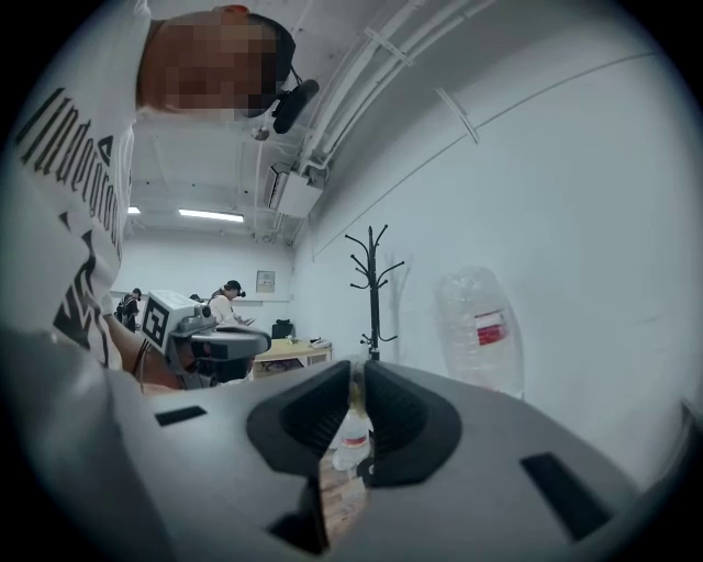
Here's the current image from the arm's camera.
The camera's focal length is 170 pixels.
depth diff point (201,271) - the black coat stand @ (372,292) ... 2.10 metres
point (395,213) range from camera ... 1.22 metres
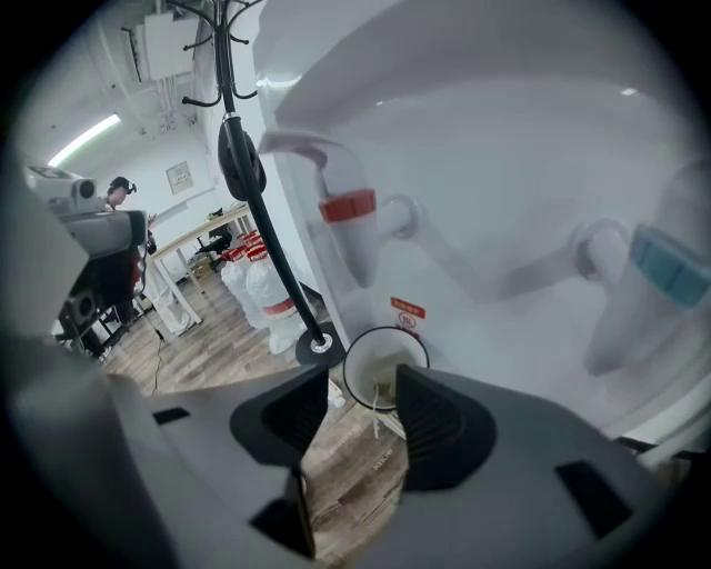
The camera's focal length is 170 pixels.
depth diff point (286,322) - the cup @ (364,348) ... 0.69 metres
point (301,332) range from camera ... 0.89 metres
